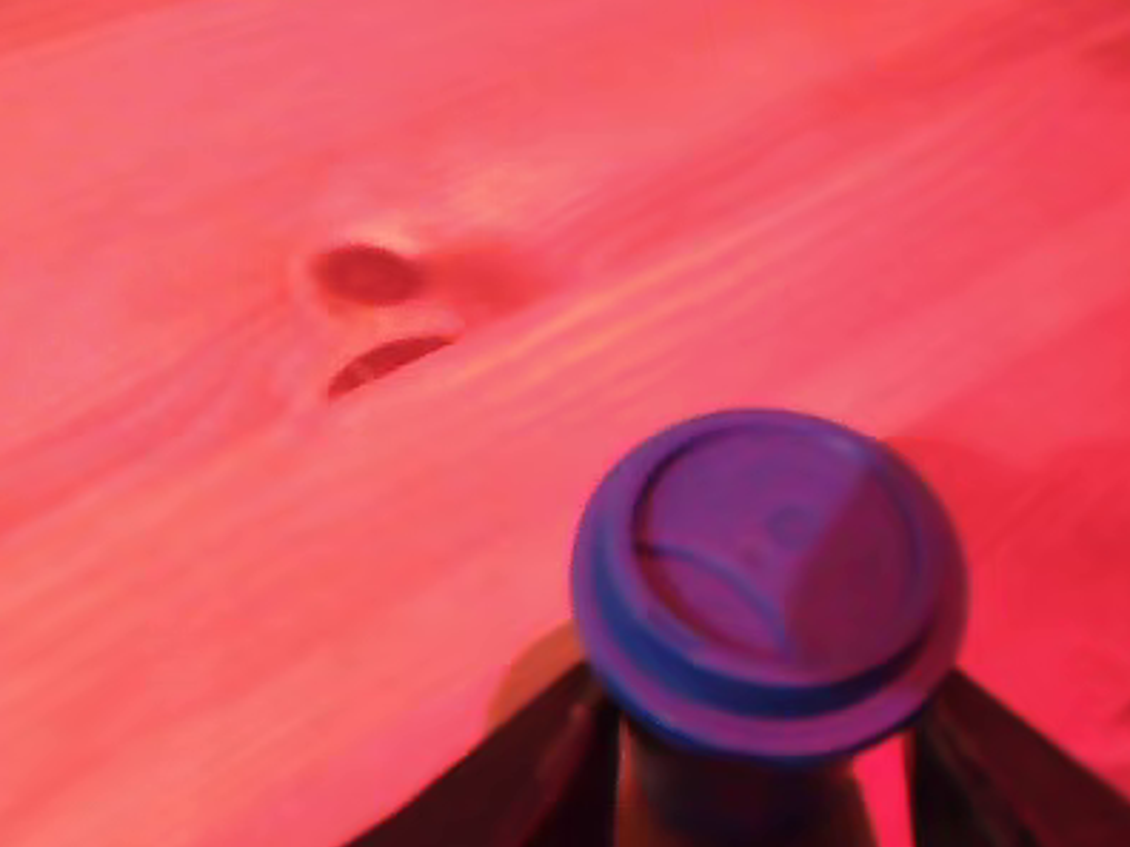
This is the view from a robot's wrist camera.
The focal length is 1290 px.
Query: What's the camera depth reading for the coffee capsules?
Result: 4.0 in
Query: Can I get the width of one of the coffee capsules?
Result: 1.2 in
